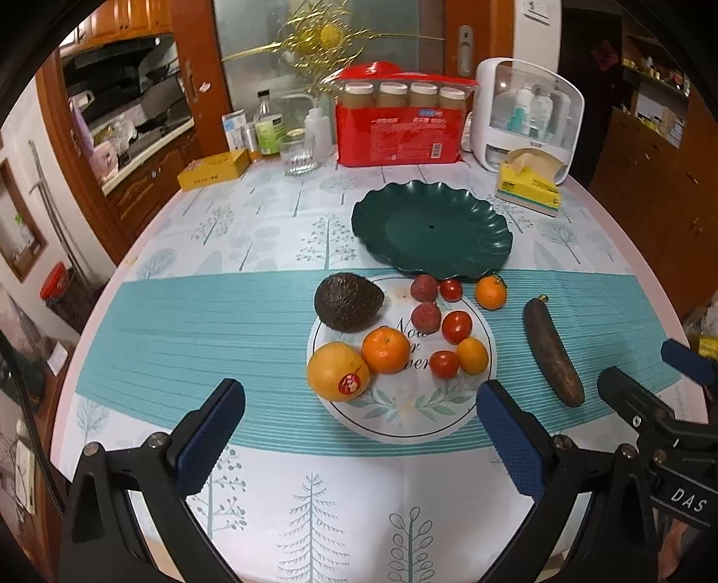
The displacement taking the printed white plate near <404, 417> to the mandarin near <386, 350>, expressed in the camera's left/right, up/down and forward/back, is 17 mm to the left, 64 mm up and 9 mm forward.
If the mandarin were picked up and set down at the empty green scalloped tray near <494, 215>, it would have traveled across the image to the right.
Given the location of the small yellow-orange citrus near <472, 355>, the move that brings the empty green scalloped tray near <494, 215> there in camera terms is 112 mm to the left, 194 mm down and 148 mm back.
